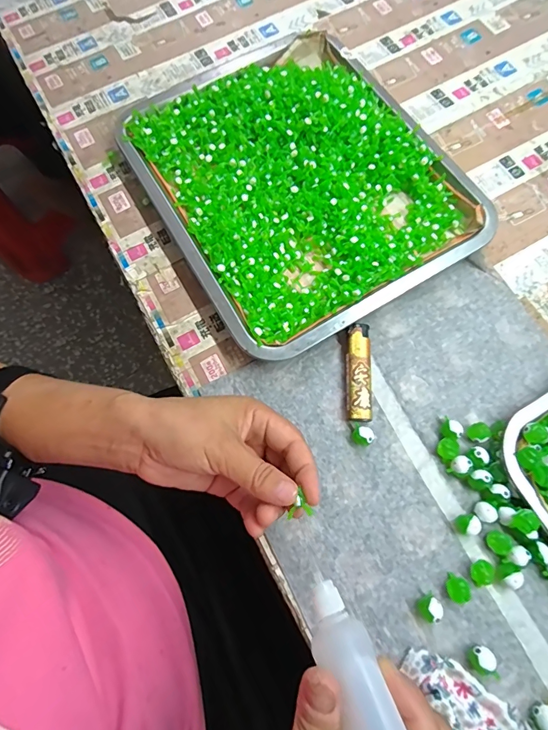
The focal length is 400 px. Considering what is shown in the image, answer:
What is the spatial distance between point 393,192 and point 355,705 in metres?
0.381

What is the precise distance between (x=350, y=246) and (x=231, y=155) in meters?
0.154

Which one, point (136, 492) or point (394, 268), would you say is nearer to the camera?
point (394, 268)

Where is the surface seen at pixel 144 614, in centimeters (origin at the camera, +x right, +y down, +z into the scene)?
(-9.8, 18.9, 32.0)

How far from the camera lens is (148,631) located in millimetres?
316

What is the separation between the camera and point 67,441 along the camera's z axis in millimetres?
286

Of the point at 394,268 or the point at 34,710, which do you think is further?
the point at 394,268

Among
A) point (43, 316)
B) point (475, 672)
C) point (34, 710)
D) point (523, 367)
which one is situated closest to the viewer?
point (34, 710)

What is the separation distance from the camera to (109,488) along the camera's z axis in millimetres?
411

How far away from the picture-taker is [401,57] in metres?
0.434

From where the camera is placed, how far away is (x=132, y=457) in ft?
0.896

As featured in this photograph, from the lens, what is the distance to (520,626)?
289mm

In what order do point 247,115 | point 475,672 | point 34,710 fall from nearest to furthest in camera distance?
point 34,710 → point 475,672 → point 247,115

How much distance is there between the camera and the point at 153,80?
440 millimetres

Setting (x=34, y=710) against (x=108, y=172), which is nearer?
(x=34, y=710)

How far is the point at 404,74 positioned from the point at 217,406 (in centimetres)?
42.1

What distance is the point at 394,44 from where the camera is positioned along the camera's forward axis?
0.439 meters

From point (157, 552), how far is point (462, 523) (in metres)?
0.253

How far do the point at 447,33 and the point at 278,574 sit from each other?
0.582m

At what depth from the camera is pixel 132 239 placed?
383mm

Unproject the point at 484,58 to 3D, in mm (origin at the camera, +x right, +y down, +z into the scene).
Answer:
(233, -341, 428)

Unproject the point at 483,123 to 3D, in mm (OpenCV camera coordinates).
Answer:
(217, -251, 405)

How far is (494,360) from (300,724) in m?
0.281
